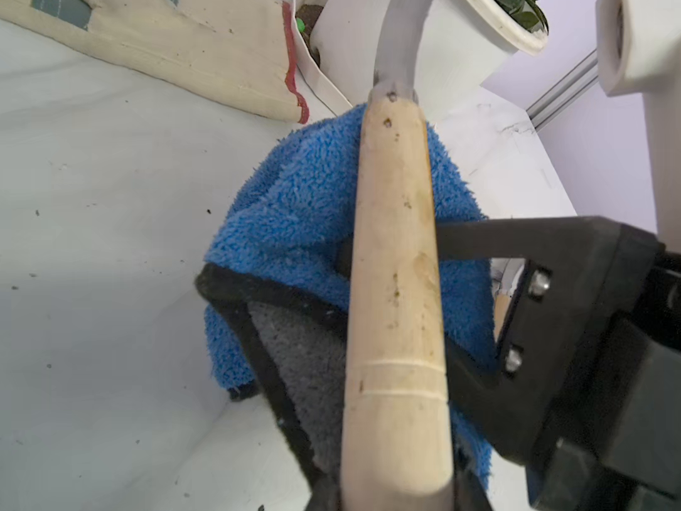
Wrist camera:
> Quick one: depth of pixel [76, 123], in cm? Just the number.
23.4
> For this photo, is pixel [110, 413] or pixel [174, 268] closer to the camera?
pixel [110, 413]
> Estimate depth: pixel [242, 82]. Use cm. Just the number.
28.9
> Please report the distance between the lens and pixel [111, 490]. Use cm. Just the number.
17.3
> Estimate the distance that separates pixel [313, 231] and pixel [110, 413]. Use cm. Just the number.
11.6
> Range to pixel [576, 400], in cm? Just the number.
10.1
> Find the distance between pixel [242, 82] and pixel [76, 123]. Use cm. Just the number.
9.8
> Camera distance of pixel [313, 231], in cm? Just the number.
13.7
